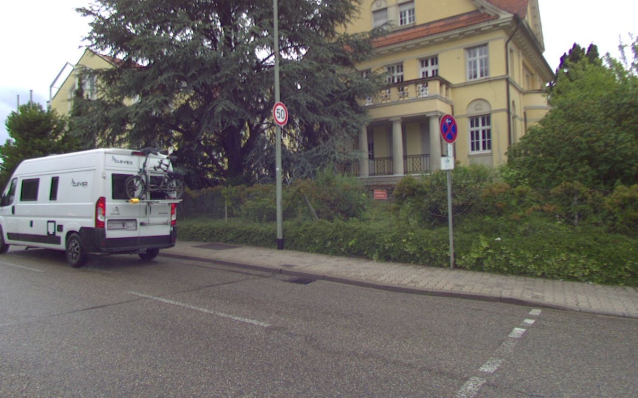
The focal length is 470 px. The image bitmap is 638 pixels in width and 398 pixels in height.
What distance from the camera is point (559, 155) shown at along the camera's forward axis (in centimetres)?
1067

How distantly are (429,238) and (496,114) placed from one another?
14.4 meters

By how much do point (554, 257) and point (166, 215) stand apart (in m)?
7.35

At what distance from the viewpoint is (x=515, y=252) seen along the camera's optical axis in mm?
9465

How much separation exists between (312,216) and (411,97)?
1055cm

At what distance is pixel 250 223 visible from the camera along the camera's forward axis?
1425 cm

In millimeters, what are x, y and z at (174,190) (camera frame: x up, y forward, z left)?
(168, 9193, 2902)

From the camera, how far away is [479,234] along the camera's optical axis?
9916mm

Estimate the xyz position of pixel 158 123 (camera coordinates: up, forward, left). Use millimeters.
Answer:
(2907, 18080, 6422)

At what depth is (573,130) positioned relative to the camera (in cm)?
1015

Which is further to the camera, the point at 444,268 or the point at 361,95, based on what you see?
the point at 361,95

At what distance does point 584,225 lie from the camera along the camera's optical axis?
9.20 metres

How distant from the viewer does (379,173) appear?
2558 cm

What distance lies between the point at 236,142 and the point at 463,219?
37.2 ft

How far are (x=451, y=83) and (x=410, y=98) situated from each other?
7.72ft

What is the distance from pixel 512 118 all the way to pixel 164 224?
19.0 m

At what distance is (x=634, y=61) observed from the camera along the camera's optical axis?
43.8 ft

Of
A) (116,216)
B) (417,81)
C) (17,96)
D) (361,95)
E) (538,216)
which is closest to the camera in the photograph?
(116,216)

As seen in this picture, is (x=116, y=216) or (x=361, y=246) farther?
(x=361, y=246)

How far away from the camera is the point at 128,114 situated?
15.9 meters

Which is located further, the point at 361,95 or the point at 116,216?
the point at 361,95

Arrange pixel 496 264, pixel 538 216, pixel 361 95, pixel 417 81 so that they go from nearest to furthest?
pixel 496 264
pixel 538 216
pixel 361 95
pixel 417 81

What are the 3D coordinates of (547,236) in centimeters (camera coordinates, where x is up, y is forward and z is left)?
(-67, 942, -421)
